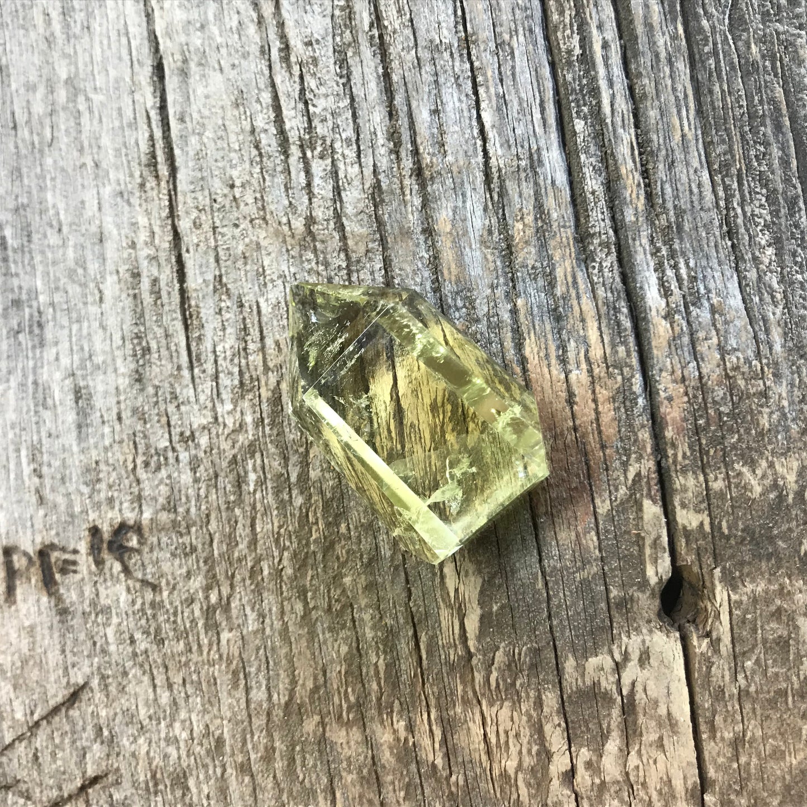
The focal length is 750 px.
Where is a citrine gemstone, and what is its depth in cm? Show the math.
Location: (410, 411)
Edge pixels: (296, 286), (497, 511)
Apparent size = √((497 − 296)² + (511 − 286)²) = 302 px
Actual size ≈ 3.8 cm
Distance = focal length × actual size / apparent size = 750 × 3.8 / 302 = 9.4 cm
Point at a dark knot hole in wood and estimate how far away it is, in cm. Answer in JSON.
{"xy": [684, 598], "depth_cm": 10.4}
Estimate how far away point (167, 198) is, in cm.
11.5
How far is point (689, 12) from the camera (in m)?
0.108
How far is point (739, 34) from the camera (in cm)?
10.7
